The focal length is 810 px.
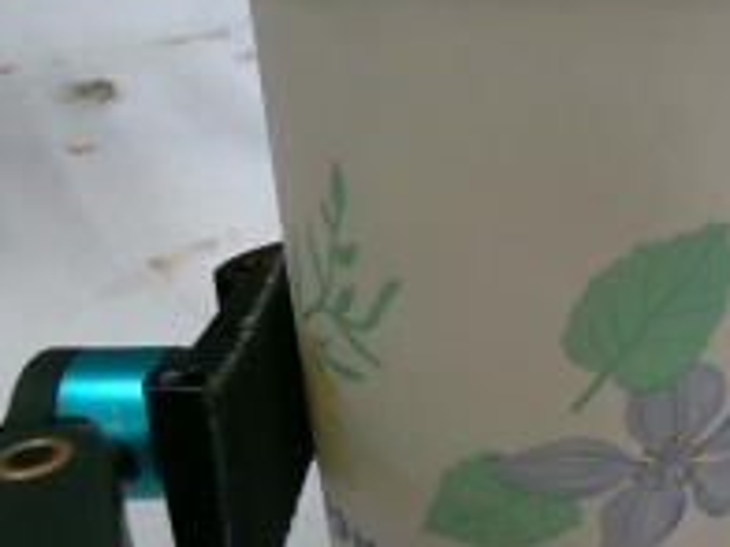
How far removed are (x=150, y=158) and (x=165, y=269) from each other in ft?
0.251

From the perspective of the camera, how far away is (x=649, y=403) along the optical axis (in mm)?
67

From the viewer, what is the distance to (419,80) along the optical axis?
0.058 metres

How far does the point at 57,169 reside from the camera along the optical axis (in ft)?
1.081

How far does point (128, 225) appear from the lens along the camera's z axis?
0.295 meters

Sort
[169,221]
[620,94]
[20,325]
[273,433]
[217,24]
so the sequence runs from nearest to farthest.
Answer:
[620,94] < [273,433] < [20,325] < [169,221] < [217,24]

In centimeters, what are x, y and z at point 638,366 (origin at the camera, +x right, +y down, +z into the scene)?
(2.3, 0.8, 6.5)

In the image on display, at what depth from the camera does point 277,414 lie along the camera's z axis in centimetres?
8.6

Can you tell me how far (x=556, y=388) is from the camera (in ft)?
0.216

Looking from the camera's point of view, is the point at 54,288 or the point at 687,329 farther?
the point at 54,288

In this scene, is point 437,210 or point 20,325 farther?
point 20,325

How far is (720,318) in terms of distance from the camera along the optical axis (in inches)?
2.47

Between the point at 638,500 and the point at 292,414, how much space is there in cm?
3.8

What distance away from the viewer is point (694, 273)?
0.060 m

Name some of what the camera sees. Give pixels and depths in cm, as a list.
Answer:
- cup (590,303): 6.2 cm

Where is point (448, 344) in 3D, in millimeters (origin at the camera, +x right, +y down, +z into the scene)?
(7, 6, 66)

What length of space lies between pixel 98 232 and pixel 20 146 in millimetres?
79

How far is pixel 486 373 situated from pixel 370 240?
1.5 centimetres
